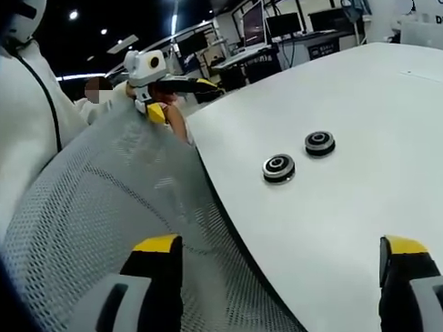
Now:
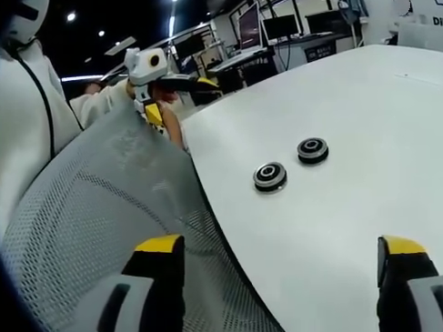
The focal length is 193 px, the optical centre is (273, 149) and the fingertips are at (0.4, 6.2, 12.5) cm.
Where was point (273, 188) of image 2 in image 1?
[282, 179]
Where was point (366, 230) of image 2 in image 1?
[368, 228]
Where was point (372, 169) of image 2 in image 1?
[377, 162]
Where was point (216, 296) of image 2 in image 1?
[223, 289]
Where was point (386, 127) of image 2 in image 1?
[389, 123]
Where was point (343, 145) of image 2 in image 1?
[348, 140]
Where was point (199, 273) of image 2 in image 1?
[201, 269]
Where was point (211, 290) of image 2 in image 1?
[217, 284]
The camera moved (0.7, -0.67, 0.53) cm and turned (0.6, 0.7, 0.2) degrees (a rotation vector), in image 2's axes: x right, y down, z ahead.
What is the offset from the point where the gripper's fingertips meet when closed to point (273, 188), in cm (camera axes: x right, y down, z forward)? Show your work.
Same point in image 1: (282, 179)
Lens distortion: small
Corrected for the turn = (282, 179) rotated by (-0.6, -0.7, -0.2) degrees = (280, 181)
Disparity in x = 280 - 273 = 7 px, too small to triangulate
Depth ~ 23.1 cm
Right of the camera = (x - centre x) * depth / focal length = (273 - 273) * 23.1 / 193 = 0.0 cm
Down from the camera = (y - centre y) * depth / focal length = (188 - 149) * 23.1 / 193 = 4.7 cm
Offset = (right, down, depth) - fingertips = (0.0, 4.7, 23.1) - (0.4, 6.2, 12.5) = (-0.4, -1.5, 10.6) cm
Would the fingertips close on that exact spot? no
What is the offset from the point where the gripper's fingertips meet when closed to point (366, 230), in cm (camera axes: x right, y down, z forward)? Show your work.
Same point in image 1: (368, 228)
Lens distortion: too large to triangulate
Depth ~ 15.9 cm
Right of the camera ~ 8.9 cm
Down from the camera ~ 7.8 cm
Offset = (right, down, depth) - fingertips = (8.9, 7.8, 15.9) - (0.4, 6.2, 12.5) = (8.5, 1.6, 3.4) cm
Would the fingertips close on that exact spot? no
